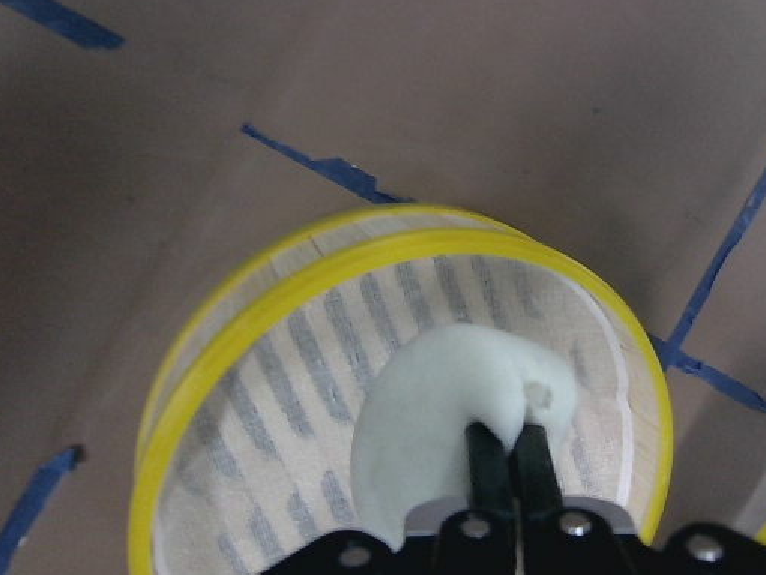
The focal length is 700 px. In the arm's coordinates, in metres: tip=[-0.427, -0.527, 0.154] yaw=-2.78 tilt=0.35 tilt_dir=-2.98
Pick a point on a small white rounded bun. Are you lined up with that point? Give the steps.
Small white rounded bun: at (464, 374)
Spot straight below the gripper: (402, 348)
Error right in the picture ≈ -0.002 m
Error up in the picture ≈ 0.017 m, after correcting for the viewing angle (in raw pixels, the point is below the landing spot)
Picture right, in the arm's axes = (cos(yaw), sin(yaw)) = (cos(-2.78), sin(-2.78)) = (-0.935, -0.354)
Picture up, in the arm's axes = (-sin(yaw), cos(yaw)) = (0.354, -0.935)
Move = error right · picture right + error up · picture up = -0.002 · (-0.935, -0.354) + 0.017 · (0.354, -0.935) = (0.008, -0.015) m
New position = tip + move = (-0.427, -0.527) + (0.008, -0.015) = (-0.419, -0.542) m
Distance to move = √(0.008² + (-0.015)²) = 0.017 m
Lined up (within 0.02 m)? 0.017 < 0.02, so yes
